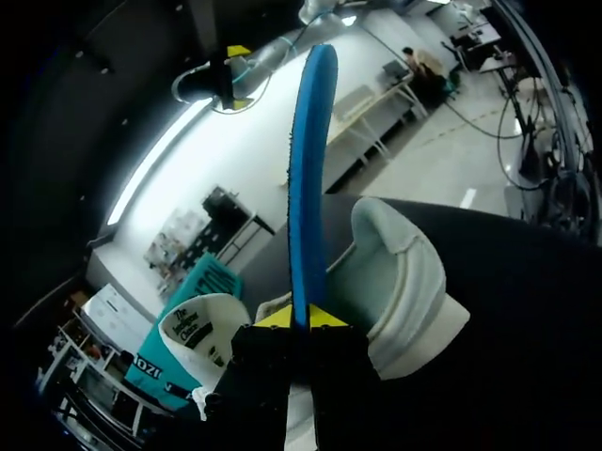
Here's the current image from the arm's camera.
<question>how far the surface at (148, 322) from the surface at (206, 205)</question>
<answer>7.2 feet</answer>
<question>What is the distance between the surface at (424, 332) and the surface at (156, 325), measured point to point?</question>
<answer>1.2 feet</answer>
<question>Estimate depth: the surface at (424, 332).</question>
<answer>0.3 feet</answer>
